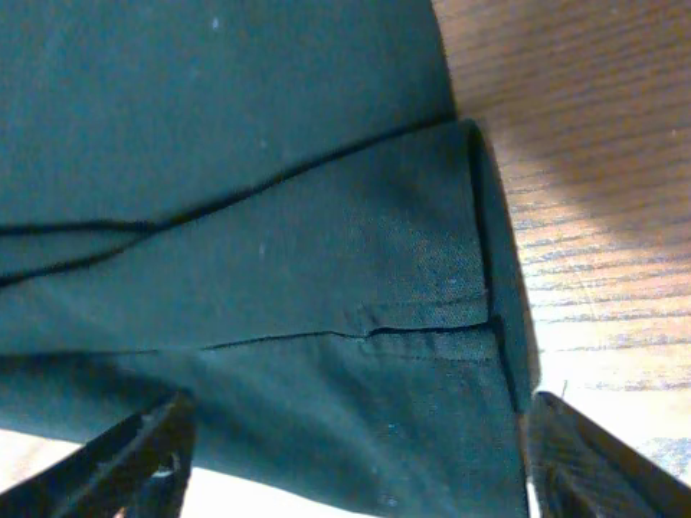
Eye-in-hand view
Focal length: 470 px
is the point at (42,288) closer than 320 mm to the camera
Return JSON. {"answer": true}
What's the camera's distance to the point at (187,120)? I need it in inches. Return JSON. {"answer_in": 7.6}
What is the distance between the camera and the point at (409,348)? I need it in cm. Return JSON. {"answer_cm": 17.1}
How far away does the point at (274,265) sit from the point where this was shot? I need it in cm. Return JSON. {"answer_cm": 18.6}
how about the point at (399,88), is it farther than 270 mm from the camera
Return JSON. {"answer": false}
